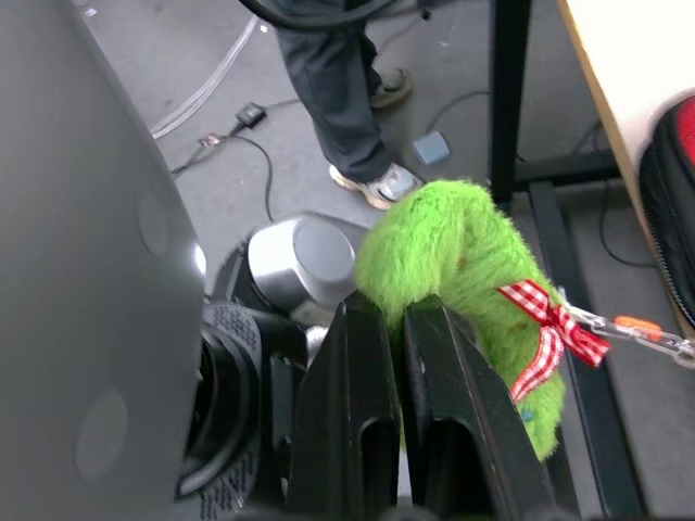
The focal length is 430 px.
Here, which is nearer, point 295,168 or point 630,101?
point 630,101

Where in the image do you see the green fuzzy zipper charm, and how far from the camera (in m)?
(456, 271), 0.105 m

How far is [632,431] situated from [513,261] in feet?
2.75

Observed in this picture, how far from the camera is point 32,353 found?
3.48 inches

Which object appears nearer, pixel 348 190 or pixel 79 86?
pixel 79 86

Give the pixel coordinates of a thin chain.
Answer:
[640,331]

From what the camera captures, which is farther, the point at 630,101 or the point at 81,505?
the point at 630,101

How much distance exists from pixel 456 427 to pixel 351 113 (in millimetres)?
891

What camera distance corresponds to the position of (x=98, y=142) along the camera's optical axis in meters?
0.12

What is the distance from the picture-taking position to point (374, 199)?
105.3 cm

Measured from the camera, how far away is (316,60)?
30.96 inches

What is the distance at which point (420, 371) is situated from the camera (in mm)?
69

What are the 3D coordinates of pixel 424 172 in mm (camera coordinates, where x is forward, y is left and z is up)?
(1138, -216, 234)

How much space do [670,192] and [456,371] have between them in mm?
174

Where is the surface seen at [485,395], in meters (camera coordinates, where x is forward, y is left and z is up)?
(0.066, -0.022, -0.021)

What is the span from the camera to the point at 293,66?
2.663 feet

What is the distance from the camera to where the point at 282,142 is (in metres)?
1.25

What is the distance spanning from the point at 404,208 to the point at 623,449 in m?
0.85

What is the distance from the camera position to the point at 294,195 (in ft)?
3.81
